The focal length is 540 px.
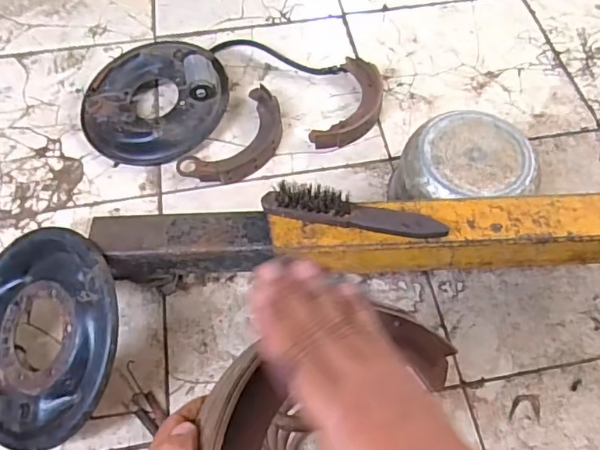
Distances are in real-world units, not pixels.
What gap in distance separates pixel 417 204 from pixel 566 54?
60.9 centimetres

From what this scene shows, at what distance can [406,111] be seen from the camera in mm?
994

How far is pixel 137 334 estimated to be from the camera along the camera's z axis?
79.9 centimetres

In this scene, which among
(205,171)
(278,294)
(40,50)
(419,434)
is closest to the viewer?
(419,434)

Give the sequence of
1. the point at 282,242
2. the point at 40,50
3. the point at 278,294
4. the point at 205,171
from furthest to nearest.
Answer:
the point at 40,50 → the point at 205,171 → the point at 282,242 → the point at 278,294

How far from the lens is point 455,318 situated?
2.596 ft

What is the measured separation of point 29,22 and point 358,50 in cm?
68.8

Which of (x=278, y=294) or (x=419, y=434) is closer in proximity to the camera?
(x=419, y=434)

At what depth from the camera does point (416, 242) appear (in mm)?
671

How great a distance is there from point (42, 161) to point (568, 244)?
860mm

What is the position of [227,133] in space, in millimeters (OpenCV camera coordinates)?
(-131, -166, 986)

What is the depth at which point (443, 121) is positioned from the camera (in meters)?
0.826

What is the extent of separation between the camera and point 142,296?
82.7 centimetres

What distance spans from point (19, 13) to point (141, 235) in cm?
76.8

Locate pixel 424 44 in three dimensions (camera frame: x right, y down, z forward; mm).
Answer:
(251, -363, 1078)

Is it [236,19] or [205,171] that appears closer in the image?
[205,171]

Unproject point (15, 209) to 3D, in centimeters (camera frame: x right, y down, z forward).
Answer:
(-47.8, -2.7, 92.7)

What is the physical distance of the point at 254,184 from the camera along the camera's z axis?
3.019 feet

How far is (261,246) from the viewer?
680mm

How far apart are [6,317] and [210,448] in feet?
1.846

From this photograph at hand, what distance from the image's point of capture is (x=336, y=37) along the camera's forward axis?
3.633 feet

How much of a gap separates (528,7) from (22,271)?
1.079 meters
